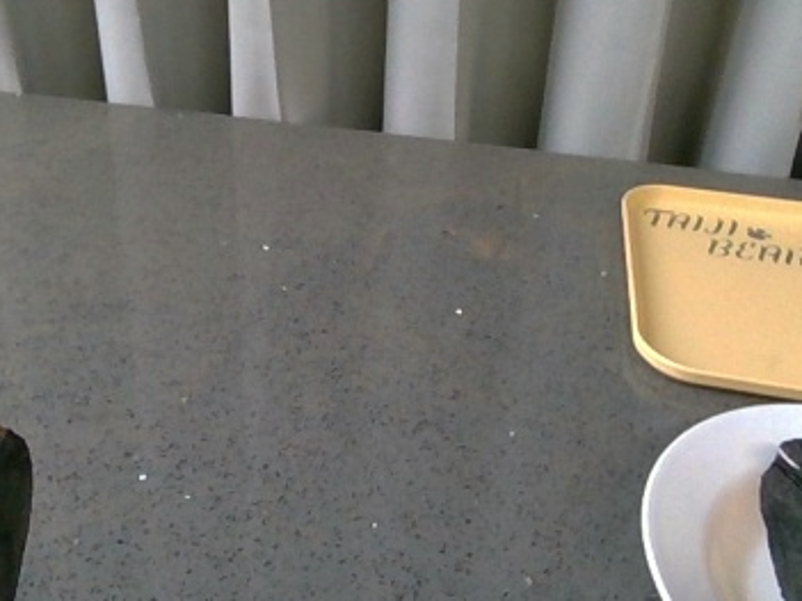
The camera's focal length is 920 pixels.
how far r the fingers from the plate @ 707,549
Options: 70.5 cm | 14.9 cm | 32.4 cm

32.4 cm

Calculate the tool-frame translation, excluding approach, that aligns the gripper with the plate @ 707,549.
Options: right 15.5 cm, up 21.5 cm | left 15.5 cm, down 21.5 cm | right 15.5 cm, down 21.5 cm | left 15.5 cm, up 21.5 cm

right 15.5 cm, down 21.5 cm

